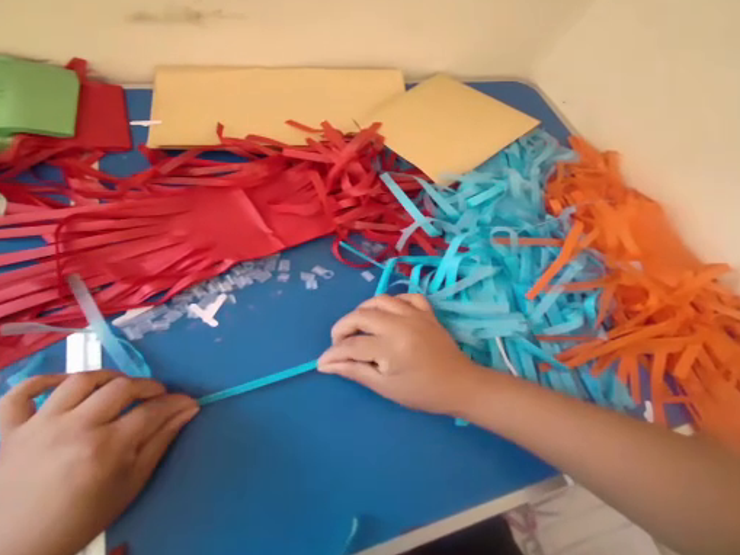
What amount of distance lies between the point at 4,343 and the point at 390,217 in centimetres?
32.9

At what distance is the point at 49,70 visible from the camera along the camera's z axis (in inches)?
16.73

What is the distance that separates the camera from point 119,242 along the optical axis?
1.311 ft

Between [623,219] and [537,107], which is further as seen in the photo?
[537,107]

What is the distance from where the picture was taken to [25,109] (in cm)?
40.4

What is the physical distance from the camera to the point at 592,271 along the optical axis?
0.457 meters

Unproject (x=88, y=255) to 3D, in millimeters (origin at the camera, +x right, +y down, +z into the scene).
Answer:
(-230, -26, 390)

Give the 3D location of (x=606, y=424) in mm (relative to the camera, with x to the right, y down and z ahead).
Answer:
(164, 130, 348)

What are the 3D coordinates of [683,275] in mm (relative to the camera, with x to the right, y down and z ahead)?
(314, -4, 457)

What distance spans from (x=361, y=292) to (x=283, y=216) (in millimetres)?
121

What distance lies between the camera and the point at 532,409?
346 mm

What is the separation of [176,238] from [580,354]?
1.267ft

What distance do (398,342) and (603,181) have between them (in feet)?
1.232

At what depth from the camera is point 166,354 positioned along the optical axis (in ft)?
1.254

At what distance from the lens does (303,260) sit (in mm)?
433

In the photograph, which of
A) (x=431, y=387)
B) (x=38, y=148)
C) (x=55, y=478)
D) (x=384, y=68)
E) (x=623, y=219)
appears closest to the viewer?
(x=55, y=478)

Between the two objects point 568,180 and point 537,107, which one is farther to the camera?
point 537,107

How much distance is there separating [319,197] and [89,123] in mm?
250

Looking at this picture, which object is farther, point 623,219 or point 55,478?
point 623,219

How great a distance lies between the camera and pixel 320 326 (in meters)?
0.414

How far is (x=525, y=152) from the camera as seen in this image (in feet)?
1.713

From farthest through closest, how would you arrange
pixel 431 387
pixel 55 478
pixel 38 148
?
pixel 38 148 → pixel 431 387 → pixel 55 478

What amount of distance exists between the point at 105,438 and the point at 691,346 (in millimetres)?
490
